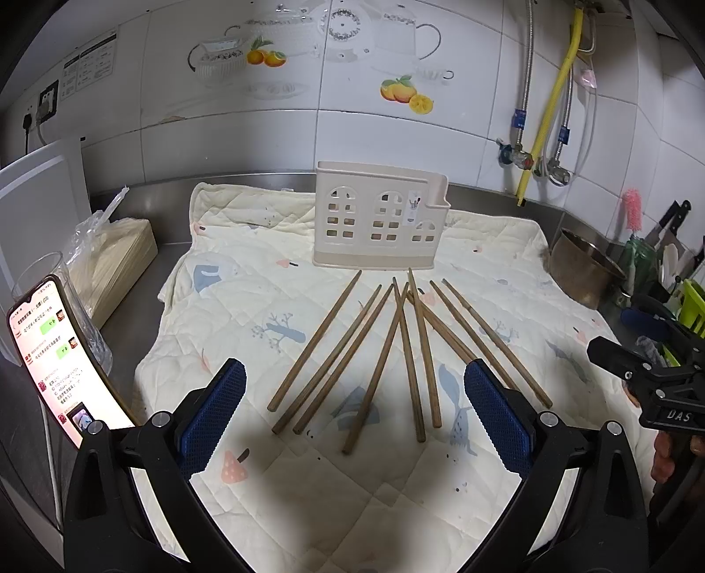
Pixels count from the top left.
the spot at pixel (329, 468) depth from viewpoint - 0.17 meters
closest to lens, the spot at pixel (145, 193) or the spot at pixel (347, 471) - The spot at pixel (347, 471)
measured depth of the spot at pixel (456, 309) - 0.34 meters
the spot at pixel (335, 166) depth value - 0.36 meters
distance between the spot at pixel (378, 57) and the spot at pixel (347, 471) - 0.54 meters
